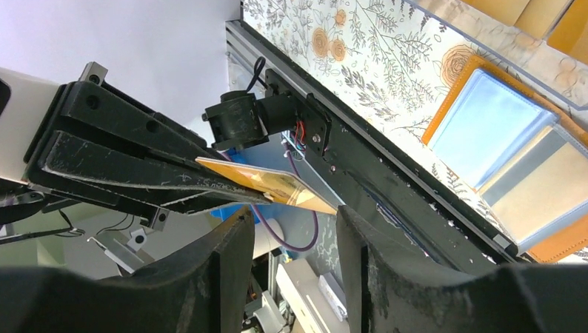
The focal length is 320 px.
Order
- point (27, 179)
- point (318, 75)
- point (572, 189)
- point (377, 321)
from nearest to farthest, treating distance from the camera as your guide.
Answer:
point (377, 321), point (27, 179), point (572, 189), point (318, 75)

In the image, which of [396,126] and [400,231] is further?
[400,231]

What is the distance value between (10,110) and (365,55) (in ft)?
1.084

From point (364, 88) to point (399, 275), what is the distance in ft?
1.174

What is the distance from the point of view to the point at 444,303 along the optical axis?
0.149 feet

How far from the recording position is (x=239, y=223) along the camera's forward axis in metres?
0.117

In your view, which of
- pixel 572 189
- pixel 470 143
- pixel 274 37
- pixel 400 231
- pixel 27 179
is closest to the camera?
pixel 27 179

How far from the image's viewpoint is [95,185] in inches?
7.29

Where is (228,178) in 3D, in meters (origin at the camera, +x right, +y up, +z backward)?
(-0.040, -0.007, -0.194)

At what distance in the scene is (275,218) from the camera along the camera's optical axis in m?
0.832

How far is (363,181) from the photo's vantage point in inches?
17.94

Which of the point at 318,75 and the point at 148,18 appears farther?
the point at 148,18

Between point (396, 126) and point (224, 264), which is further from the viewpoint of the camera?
point (396, 126)

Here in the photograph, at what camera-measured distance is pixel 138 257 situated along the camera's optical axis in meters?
0.831

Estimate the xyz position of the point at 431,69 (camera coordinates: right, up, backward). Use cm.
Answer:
(13.3, 9.4, -30.9)

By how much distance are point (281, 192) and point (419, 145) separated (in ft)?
0.716

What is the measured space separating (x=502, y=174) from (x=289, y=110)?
336mm

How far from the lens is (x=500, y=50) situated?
0.250 meters

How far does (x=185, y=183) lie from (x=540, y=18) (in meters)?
0.256

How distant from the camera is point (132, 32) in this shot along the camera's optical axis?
64.0 cm

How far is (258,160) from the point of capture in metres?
0.793

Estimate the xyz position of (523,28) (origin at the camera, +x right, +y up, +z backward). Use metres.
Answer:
(0.162, 0.098, -0.224)

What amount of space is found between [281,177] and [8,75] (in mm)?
150
